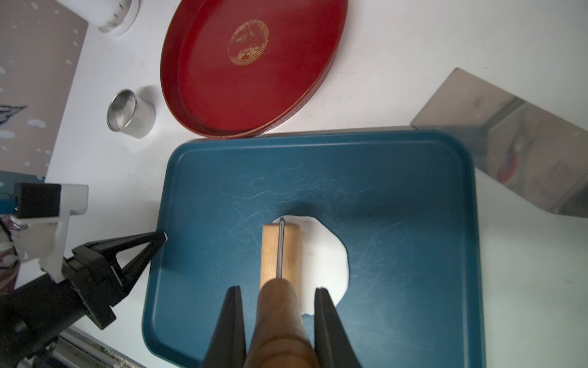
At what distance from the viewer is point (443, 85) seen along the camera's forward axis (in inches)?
8.70

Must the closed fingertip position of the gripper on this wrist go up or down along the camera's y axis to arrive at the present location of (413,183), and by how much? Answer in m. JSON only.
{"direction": "up", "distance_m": 0.049}

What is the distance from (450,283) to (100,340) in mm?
486

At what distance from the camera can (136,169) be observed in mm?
356

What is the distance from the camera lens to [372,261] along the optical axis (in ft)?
0.692

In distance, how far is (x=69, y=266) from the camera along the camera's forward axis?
0.695 feet

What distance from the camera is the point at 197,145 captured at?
1.018ft

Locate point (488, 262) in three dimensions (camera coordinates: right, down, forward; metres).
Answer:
(0.174, 0.068, 0.185)

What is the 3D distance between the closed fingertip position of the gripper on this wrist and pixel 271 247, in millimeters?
95

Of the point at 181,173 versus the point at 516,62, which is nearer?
the point at 516,62

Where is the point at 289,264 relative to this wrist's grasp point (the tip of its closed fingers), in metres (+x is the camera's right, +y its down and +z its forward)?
(-0.006, 0.018, 0.089)

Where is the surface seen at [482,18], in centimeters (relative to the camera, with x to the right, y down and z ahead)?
(20.0, -16.2, 22.0)

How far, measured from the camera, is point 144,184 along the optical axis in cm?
34.3

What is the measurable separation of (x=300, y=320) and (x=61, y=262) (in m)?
0.272

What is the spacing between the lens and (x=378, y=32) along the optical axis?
0.255m

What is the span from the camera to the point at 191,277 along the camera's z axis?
0.909 feet

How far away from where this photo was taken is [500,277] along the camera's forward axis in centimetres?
18.0

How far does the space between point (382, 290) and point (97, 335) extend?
1.425 feet

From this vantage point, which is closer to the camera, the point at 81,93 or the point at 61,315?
the point at 61,315

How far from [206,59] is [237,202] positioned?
9.36 inches

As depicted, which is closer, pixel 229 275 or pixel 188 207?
pixel 229 275

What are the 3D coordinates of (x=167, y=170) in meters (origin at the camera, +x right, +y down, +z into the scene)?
(-0.194, -0.016, 0.315)

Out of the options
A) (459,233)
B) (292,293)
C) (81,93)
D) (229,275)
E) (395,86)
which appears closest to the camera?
(292,293)

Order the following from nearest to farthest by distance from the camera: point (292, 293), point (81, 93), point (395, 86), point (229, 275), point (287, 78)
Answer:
1. point (292, 293)
2. point (395, 86)
3. point (229, 275)
4. point (287, 78)
5. point (81, 93)

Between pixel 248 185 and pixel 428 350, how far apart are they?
242mm

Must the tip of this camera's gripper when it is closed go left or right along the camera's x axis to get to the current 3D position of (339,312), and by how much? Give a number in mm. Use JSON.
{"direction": "right", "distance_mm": 45}

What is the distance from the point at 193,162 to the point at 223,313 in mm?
281
